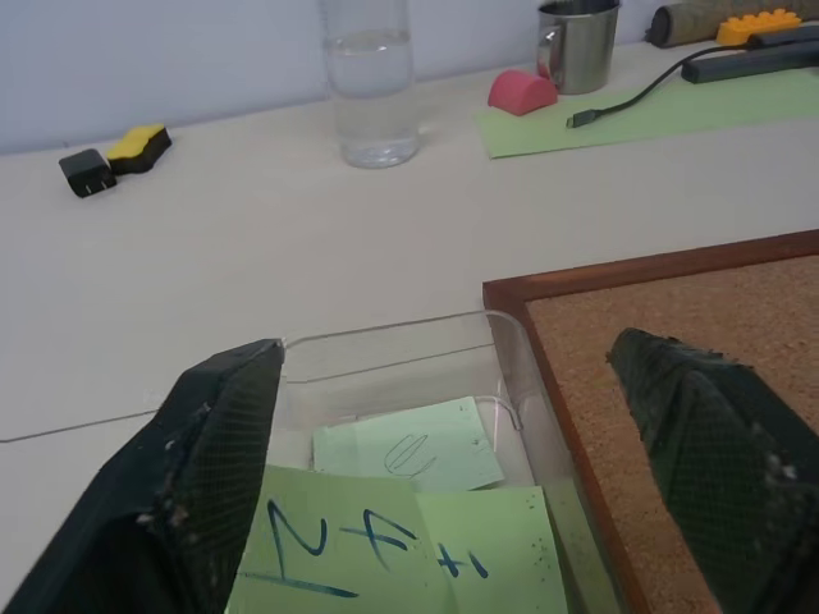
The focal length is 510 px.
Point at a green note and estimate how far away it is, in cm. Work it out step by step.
Location: (493, 537)
Edges: (438, 557), (554, 549)
Span in the image = √((554 - 438)² + (557 - 549)²) = 116 px
True span ≈ 4.1 cm
Distance from the camera = focal length × true span / span in the image = 510 × 4.1 / 116 = 18.0 cm
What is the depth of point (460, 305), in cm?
28.8
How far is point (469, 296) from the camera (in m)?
0.29
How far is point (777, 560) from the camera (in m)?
0.06
